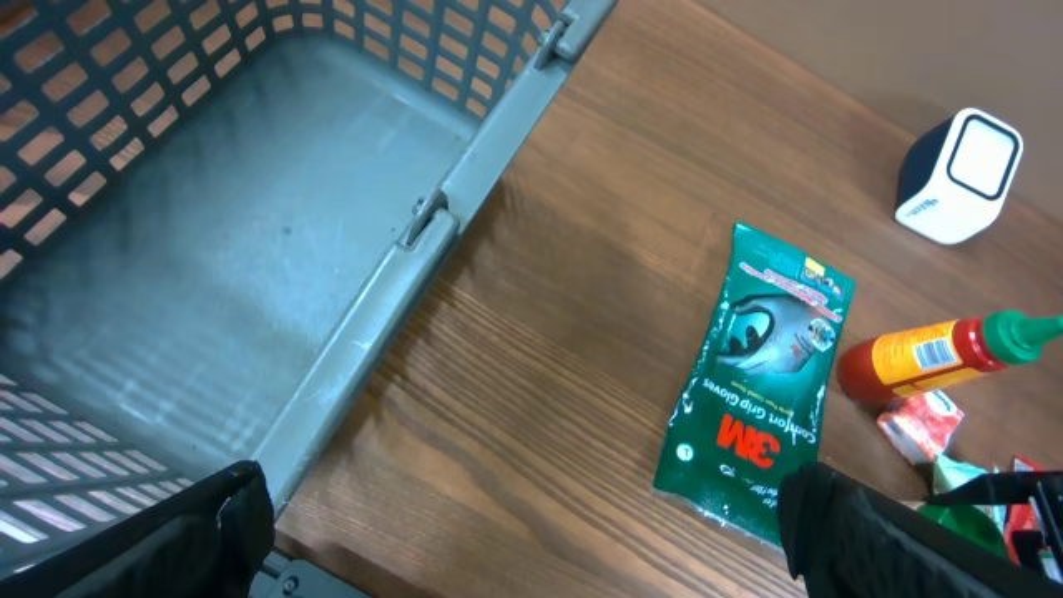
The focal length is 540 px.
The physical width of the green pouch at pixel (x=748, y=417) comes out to 13 cm.
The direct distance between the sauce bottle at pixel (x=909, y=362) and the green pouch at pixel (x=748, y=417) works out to 14 cm.
